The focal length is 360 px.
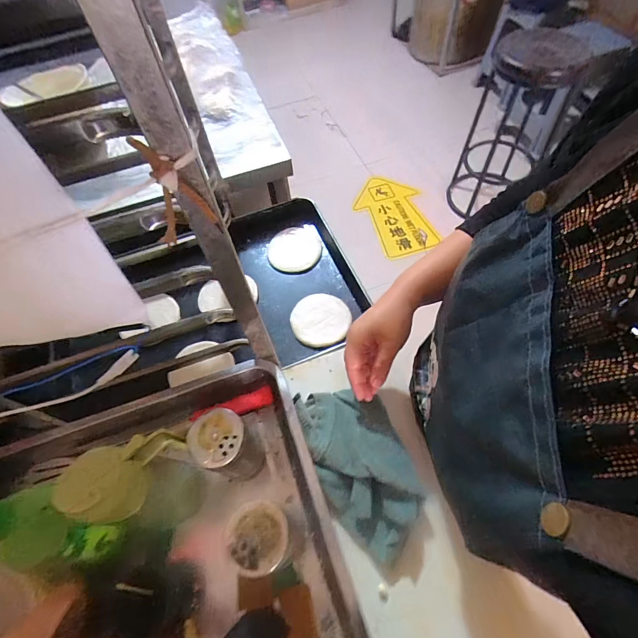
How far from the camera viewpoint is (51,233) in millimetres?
236

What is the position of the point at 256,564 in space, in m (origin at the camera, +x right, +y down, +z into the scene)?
(-0.056, 0.223, 0.331)

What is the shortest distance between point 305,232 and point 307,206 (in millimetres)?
60

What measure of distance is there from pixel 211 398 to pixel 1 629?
0.285 m

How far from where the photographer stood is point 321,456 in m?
0.445

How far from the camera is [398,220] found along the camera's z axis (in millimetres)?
1895

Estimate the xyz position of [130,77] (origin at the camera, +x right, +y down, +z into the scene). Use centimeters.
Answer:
(-10.0, -12.9, 19.4)

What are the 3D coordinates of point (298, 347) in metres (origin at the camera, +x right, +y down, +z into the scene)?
(-0.040, 0.055, 0.710)

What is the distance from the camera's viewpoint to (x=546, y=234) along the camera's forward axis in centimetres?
24.6

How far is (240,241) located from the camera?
2.783 feet

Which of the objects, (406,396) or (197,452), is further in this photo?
(406,396)

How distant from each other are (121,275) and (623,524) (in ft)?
1.101

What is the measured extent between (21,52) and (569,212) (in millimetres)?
691

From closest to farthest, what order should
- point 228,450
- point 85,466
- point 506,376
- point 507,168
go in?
point 506,376 → point 85,466 → point 228,450 → point 507,168

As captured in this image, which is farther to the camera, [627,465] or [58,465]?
[58,465]

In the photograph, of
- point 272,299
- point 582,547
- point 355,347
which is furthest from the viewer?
point 272,299

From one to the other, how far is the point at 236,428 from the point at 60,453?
0.285m

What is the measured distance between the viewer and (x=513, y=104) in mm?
1776

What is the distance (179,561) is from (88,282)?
0.352 m

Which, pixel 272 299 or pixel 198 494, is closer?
pixel 198 494

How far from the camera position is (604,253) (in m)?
0.211

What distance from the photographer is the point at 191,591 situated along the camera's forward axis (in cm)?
41.6

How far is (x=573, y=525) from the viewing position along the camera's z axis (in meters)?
0.169
